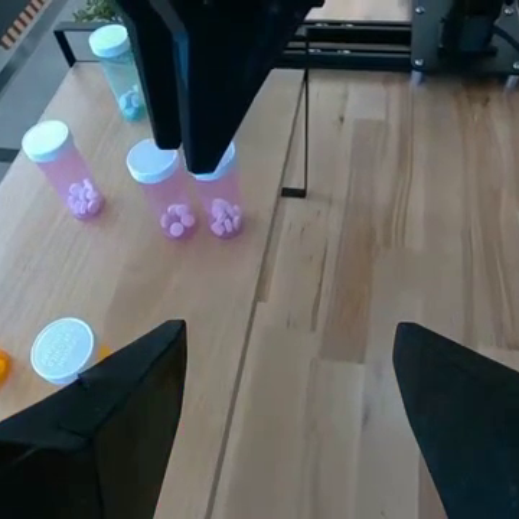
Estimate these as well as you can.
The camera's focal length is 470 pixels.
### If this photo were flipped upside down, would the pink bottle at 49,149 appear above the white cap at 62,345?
no

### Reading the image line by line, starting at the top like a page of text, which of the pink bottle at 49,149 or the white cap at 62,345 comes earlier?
the pink bottle

